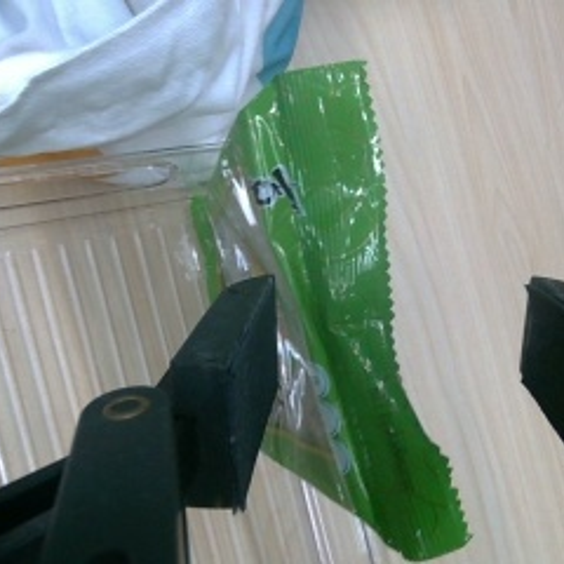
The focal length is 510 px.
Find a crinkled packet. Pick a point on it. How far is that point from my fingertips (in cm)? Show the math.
Where the fingertips would meet: pixel (396, 311), depth ~ 11.2 cm
Crinkled packet: pixel (290, 212), depth ~ 12.2 cm
Ahead = object depth - fingertip depth = 12.2 - 11.2 = 1.0 cm
Right of the fingertips ~ -2.5 cm
Down from the fingertips ~ -2.3 cm
Straight-line distance = sqrt(ahead**2 + right**2 + down**2) = sqrt(1.0**2 + (-2.5)**2 + (-2.3)**2) = 3.5 cm
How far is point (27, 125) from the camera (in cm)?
14.2
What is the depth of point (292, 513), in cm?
25.4
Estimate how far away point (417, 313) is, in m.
0.290
